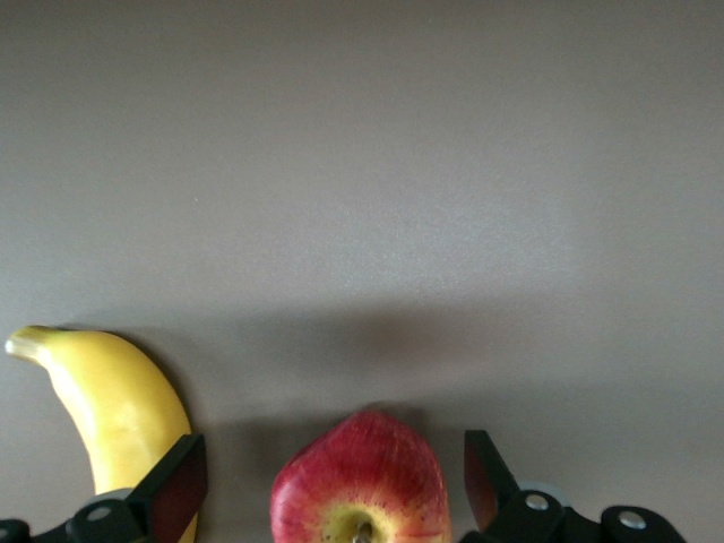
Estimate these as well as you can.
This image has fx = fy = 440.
- distance from camera to point <139, 285> (m): 0.221
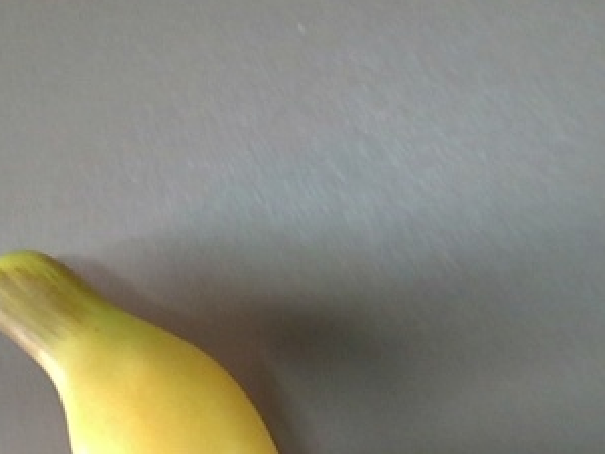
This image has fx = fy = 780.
- distance from camera to point <198, 420> (m): 0.140
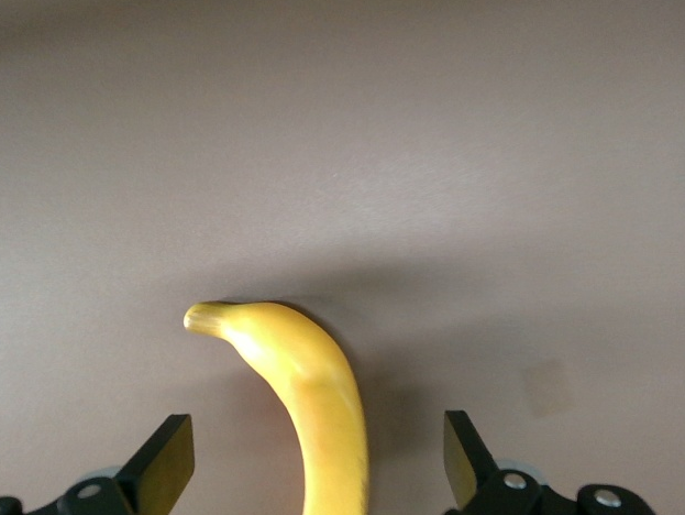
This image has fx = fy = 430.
- distance from camera to the banana near <318, 405> (m): 0.209
